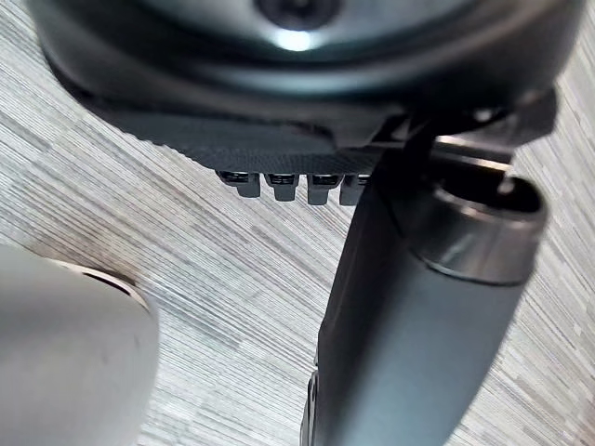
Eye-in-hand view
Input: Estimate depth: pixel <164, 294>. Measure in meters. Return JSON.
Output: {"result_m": 0.536}
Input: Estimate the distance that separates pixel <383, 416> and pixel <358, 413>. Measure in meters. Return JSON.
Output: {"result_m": 0.006}
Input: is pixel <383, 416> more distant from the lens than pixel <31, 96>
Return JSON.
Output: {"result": false}
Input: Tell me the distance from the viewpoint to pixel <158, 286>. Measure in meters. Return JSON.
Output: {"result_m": 0.531}
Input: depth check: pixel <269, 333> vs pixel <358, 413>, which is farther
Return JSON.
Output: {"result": "pixel <269, 333>"}
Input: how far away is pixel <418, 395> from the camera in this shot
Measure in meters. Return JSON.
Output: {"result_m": 0.058}
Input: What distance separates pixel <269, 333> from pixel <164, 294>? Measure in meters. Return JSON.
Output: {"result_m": 0.233}
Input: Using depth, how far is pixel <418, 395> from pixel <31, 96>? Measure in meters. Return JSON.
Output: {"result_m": 0.677}
